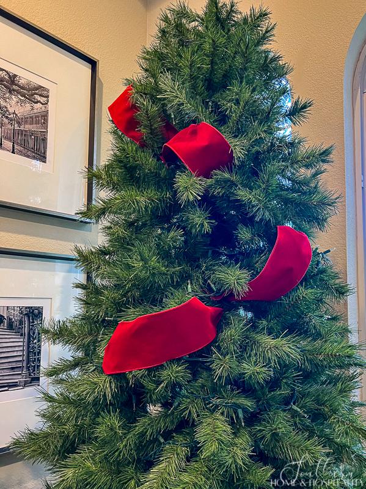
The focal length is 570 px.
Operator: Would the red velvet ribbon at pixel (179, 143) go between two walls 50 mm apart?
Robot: no
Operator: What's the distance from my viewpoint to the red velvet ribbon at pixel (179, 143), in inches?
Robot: 53.1
